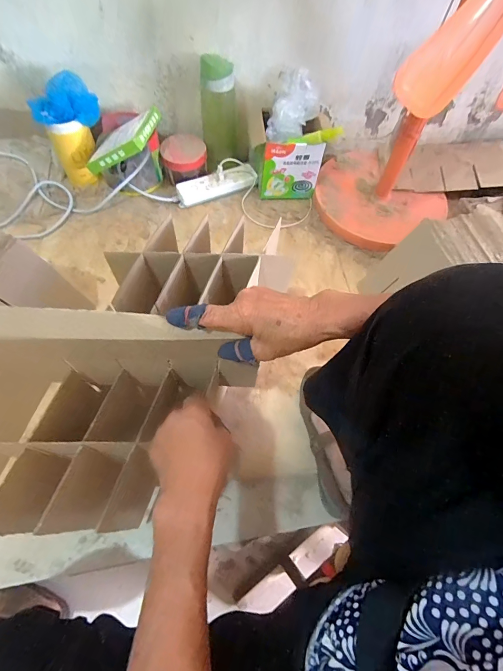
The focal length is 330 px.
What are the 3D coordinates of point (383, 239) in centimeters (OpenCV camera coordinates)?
(29.0, -21.0, 73.2)

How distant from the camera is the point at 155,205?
31.15 inches

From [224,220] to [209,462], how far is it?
23.49 inches

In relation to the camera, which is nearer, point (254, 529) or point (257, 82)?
point (254, 529)

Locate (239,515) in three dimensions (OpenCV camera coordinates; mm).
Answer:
(-18, 275, 507)

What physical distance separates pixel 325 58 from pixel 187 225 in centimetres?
49.3

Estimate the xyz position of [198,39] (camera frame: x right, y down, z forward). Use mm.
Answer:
(-108, -600, 674)

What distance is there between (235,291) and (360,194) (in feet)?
1.502

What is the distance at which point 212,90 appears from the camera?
0.693m

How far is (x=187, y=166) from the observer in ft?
2.508

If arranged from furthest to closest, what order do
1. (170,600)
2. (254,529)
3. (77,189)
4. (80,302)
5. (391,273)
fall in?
1. (77,189)
2. (391,273)
3. (80,302)
4. (254,529)
5. (170,600)

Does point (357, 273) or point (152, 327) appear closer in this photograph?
point (152, 327)

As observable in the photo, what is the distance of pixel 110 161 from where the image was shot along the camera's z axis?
694mm

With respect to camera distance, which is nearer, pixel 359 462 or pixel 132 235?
pixel 359 462

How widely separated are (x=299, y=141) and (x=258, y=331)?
571mm

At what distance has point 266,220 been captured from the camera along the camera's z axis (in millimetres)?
776

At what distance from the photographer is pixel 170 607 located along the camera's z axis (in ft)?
0.790

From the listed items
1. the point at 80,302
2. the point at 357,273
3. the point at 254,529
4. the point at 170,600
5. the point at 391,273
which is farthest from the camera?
the point at 357,273

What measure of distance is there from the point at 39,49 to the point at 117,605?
1.147m

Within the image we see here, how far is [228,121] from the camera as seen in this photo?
755 mm

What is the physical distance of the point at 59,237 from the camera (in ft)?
2.390

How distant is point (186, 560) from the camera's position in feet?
0.845

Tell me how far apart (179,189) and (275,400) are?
1.784ft
